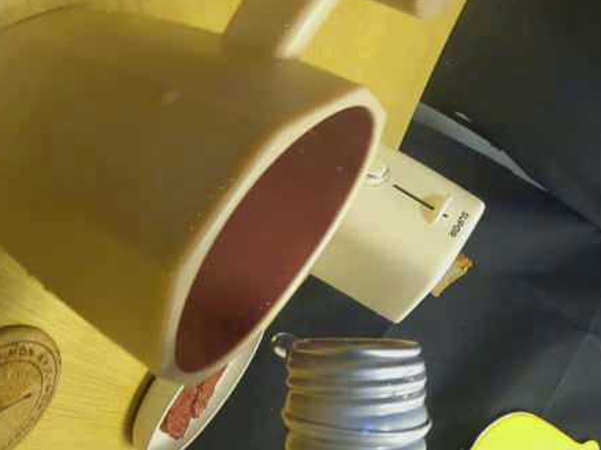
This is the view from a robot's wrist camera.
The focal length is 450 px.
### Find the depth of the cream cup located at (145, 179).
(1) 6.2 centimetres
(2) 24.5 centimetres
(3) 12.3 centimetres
1

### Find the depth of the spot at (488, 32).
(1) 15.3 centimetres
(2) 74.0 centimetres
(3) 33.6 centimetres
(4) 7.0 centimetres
2

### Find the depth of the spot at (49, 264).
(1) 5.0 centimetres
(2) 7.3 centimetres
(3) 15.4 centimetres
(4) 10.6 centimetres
2

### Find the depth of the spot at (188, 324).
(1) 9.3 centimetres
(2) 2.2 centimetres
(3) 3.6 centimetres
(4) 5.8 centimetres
1

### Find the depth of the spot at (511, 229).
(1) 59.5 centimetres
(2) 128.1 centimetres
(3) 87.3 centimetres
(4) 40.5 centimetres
3

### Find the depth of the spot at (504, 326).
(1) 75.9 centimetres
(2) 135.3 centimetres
1

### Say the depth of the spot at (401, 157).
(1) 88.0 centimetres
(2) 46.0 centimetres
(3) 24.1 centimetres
2

